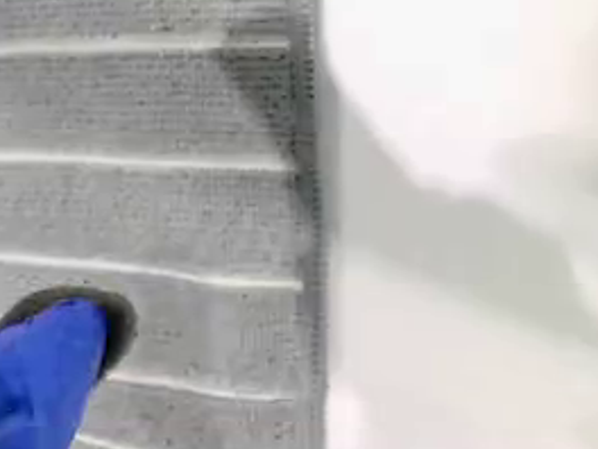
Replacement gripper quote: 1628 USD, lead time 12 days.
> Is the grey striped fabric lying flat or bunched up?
It is lying mostly flat.
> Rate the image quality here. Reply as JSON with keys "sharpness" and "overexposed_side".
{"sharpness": "blurry", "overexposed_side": "right"}
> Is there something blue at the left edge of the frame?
Yes, a blue tip pokes in at the lower left.
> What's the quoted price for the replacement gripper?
1628 USD
> Compute the depth of the point at 420,422 in camera coordinates. Answer in a sentence.
From the viewpoint of this photo, the point at 420,422 is 0.208 m away.
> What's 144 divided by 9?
16
> Roughly how much farther back than the point at 413,32 is the towel @ 114,189? Answer in a sentence.
Behind the point at 413,32, at a greater camera distance, sits the towel @ 114,189, by 0.028 m.
> What is the direct line distance between the point at 130,39 and the towel @ 114,189? Answer in a sentence.
The estimated distance from the towel @ 114,189 to the point at 130,39 is 0.032 m.
> Are the camera and the point at 261,223 separated by more than 0.5 m?
No
